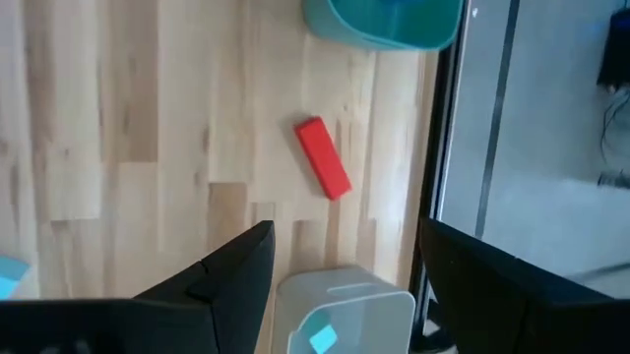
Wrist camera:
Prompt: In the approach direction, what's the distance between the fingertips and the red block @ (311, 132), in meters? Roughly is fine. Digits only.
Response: 0.23

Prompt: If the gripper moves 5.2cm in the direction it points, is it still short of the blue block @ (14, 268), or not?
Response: yep

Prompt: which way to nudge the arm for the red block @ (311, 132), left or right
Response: left

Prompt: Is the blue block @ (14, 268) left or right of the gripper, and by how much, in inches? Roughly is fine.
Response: left: 10

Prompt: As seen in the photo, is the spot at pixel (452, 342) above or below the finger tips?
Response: below

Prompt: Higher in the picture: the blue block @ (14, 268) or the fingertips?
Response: the fingertips

